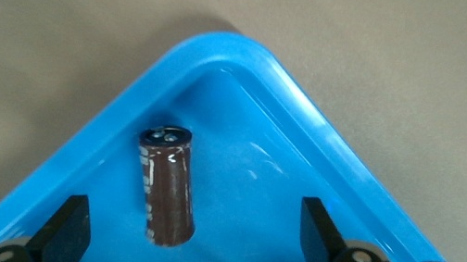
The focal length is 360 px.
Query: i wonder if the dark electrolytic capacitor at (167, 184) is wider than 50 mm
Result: no
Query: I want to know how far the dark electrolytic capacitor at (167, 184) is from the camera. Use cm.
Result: 18.1 cm
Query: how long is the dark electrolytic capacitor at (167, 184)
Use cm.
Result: 6.4 cm
